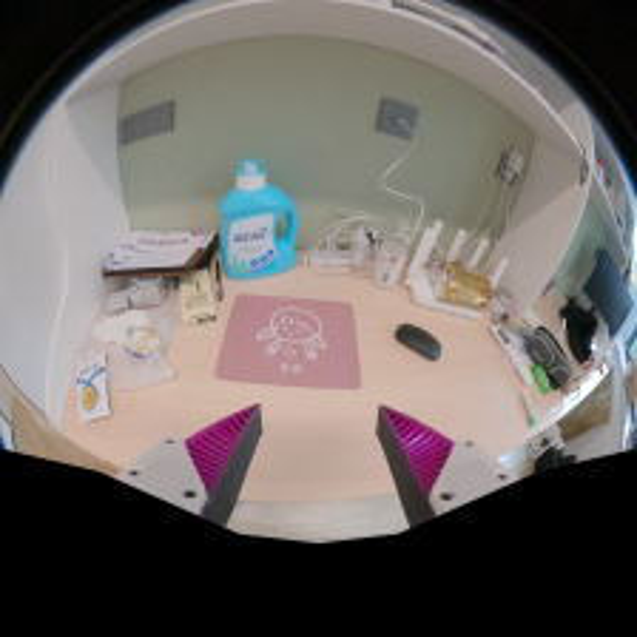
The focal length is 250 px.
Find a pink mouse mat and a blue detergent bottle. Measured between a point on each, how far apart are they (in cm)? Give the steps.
Pink mouse mat: pixel (285, 339), depth ~ 47.6 cm
Blue detergent bottle: pixel (257, 217), depth ~ 46.4 cm
Gap across the image ~ 25.2 cm
Depth gap = 47.6 - 46.4 = 1.2 cm
Distance = sqrt(gap across the image**2 + depth gap**2) = sqrt(25.2**2 + 1.2**2) = 25.2 cm
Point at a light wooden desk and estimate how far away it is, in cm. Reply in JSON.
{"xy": [328, 408], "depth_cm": 39.5}
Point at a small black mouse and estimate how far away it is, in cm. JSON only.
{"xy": [419, 339], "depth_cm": 48.5}
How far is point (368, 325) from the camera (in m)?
0.528
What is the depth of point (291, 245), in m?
0.579
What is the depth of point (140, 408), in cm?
33.2
